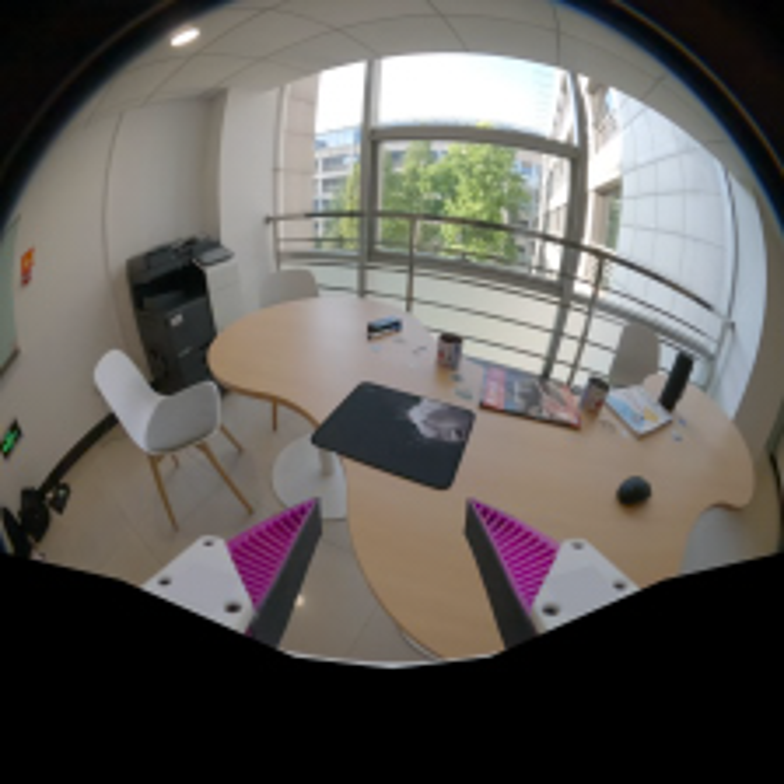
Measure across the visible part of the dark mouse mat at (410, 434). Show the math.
Actual size ≈ 30.1 cm
Edge pixels: (333, 409), (462, 452)
Size in the image = √((462 − 333)² + (452 − 409)²) = 136 px
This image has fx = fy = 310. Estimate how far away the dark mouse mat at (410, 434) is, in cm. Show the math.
Depth = focal length × actual size ÷ size in the image = 310 × 30.1 ÷ 136 = 68.6 cm
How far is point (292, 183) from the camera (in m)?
2.155
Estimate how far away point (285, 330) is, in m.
1.073
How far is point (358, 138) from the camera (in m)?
1.774
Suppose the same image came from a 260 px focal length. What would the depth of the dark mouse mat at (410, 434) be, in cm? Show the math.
Depth = focal length × actual size ÷ size in the image = 260 × 30.1 ÷ 136 = 57.5 cm
